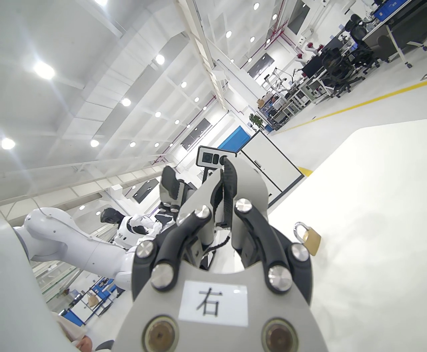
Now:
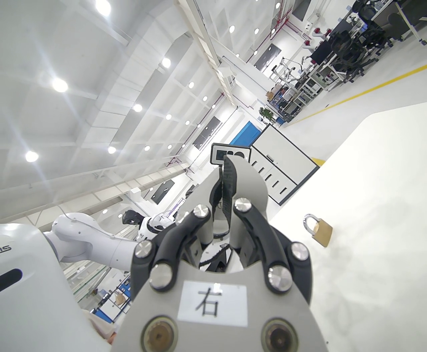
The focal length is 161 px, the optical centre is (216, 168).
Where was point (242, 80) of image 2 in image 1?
[235, 85]
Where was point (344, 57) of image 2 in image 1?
[333, 73]
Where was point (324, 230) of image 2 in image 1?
[313, 239]
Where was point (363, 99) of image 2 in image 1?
[347, 114]
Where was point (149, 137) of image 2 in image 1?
[135, 133]
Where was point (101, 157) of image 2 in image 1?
[83, 150]
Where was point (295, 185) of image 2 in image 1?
[280, 192]
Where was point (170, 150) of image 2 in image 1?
[157, 148]
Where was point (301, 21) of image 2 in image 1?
[295, 34]
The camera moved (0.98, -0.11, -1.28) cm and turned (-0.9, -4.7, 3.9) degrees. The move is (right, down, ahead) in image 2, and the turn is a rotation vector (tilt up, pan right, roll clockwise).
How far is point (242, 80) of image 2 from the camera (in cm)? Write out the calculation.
In image 1: (235, 85)
Lens distortion: small
Without the rotation = (235, 85) rotated by (0.9, 4.7, -3.9) degrees = (243, 79)
Disparity in x = 243 - 242 = 1 px, too small to triangulate
Depth ~ 533.4 cm
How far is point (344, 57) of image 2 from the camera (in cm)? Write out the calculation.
In image 1: (333, 73)
Lens distortion: too large to triangulate
Depth ~ 319.6 cm
